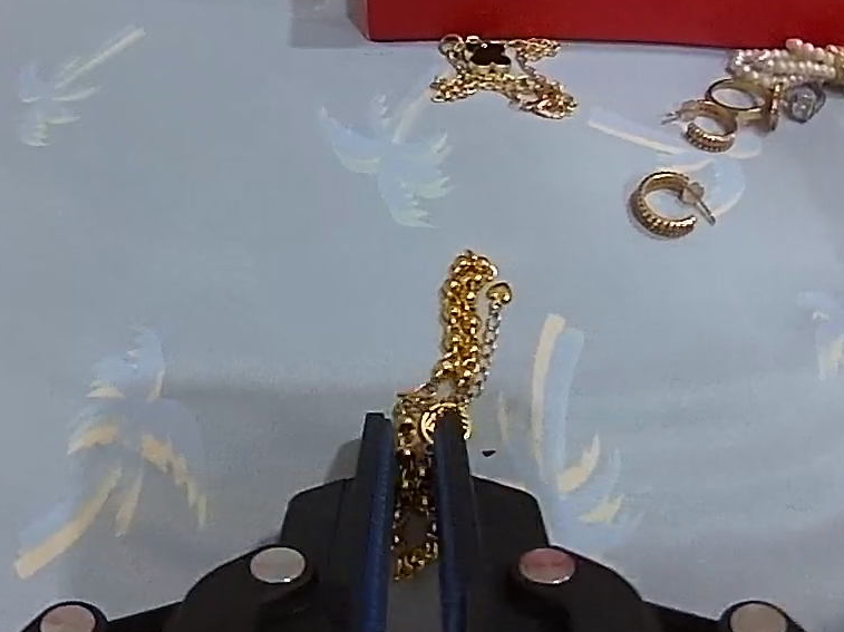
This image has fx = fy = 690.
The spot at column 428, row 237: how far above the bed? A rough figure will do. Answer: Its height is 0 centimetres.
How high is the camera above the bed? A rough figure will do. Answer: It's 13 centimetres up.
